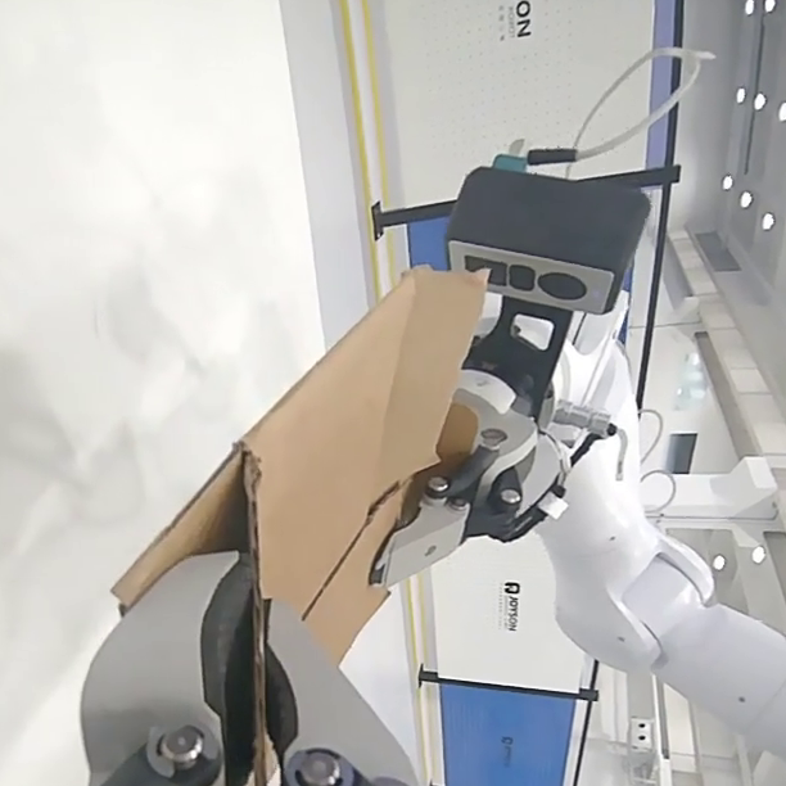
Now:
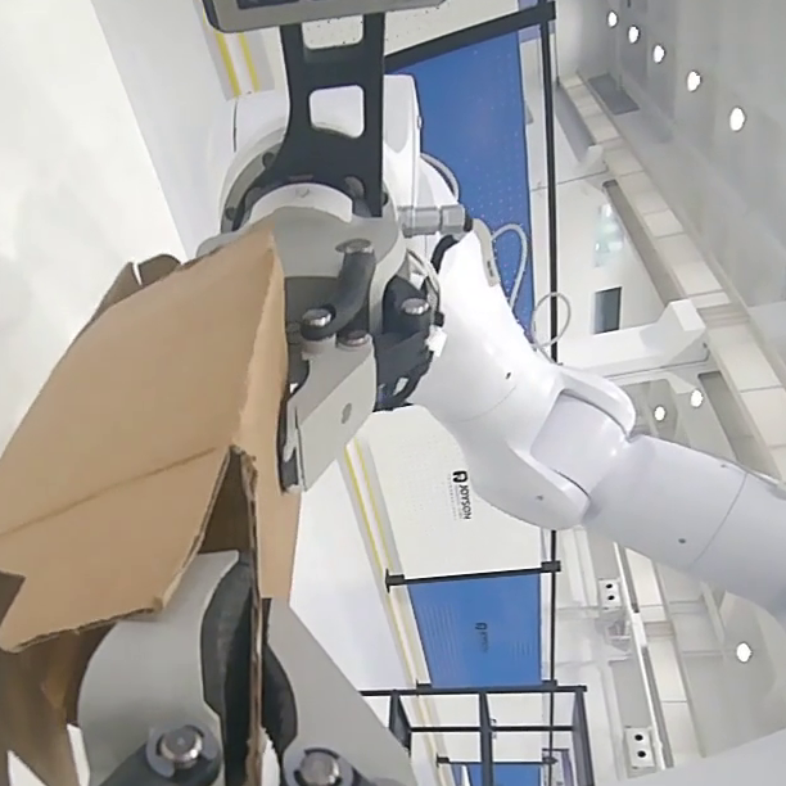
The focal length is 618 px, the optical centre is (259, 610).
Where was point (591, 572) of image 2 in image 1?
[625, 707]
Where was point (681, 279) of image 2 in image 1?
[759, 436]
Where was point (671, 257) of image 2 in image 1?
[751, 414]
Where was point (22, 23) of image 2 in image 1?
[238, 144]
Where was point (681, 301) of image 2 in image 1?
[756, 457]
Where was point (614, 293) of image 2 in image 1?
[689, 438]
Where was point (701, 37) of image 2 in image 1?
out of view
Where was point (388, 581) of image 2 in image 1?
[421, 676]
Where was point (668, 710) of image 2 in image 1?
out of view
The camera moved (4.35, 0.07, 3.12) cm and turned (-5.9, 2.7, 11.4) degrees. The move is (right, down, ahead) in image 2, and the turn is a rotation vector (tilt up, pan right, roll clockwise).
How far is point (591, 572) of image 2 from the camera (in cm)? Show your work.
Same point in image 1: (625, 707)
Lens distortion: too large to triangulate
Depth: about 534.3 cm
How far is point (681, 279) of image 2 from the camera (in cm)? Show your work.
Same point in image 1: (759, 436)
Lens distortion: too large to triangulate
Depth: about 483.7 cm
